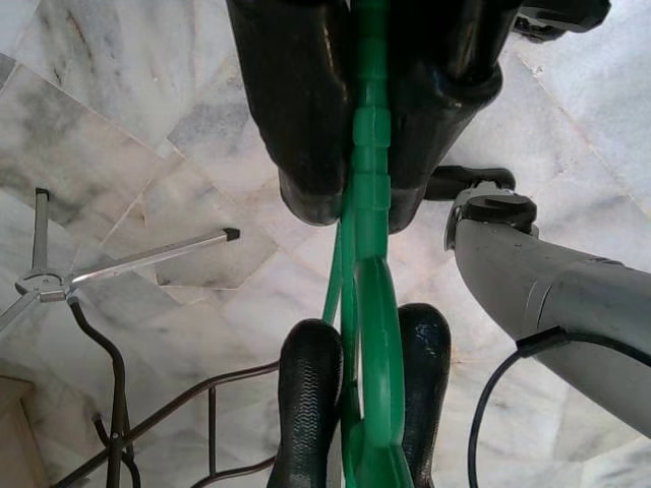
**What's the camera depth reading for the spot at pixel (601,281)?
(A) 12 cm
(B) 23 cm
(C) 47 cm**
(B)

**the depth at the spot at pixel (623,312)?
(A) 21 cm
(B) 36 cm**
(A)

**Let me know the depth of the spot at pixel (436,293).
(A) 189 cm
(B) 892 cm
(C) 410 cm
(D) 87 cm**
(D)

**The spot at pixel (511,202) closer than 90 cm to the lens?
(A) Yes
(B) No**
(A)

